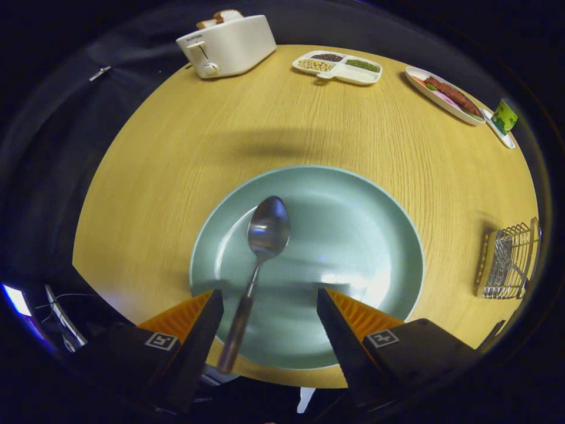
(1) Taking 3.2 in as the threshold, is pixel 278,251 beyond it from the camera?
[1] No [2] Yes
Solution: 2
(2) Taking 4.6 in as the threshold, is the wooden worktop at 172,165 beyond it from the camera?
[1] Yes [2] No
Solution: 1
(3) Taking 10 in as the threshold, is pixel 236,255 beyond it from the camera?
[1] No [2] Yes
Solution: 1
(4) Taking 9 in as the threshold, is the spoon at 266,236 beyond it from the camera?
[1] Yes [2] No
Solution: 2
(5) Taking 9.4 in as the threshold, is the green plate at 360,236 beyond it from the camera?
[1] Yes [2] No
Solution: 2
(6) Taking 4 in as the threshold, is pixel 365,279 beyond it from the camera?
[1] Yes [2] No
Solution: 1
